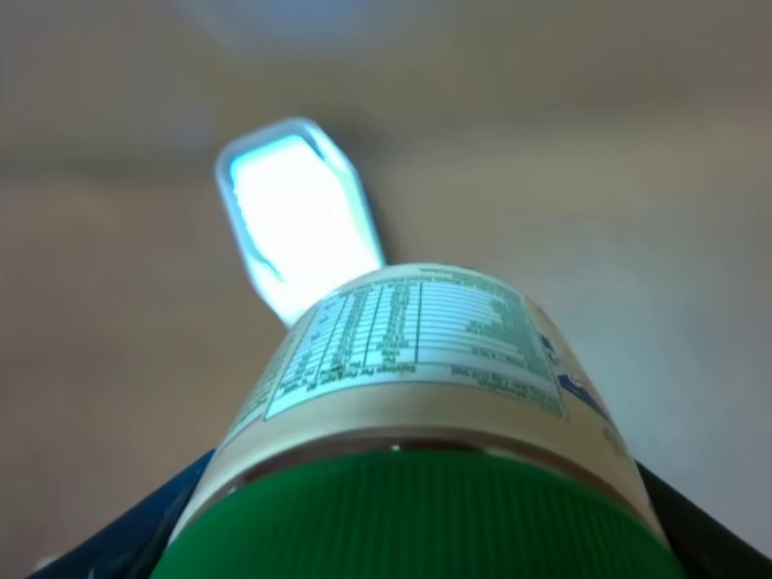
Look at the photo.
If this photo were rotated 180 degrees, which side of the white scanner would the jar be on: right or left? left
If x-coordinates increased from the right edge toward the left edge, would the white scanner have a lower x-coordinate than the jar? no
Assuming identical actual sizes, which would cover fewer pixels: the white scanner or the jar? the white scanner
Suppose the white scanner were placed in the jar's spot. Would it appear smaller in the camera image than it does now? no
